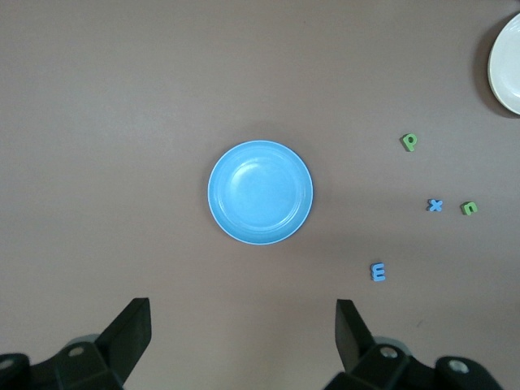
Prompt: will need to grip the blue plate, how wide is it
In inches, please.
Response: Around 7.9 inches

